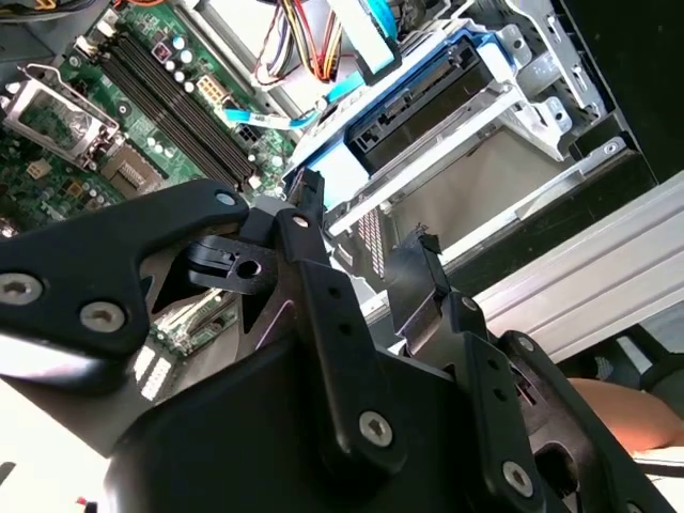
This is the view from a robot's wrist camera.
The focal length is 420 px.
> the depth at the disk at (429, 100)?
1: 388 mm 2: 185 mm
2
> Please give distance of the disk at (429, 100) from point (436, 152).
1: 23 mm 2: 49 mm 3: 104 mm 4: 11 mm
1
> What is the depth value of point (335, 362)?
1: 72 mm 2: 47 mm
1
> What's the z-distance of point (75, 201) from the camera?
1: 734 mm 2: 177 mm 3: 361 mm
3
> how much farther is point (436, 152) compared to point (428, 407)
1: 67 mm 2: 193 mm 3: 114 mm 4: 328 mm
3
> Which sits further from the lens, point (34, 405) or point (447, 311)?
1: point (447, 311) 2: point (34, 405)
1
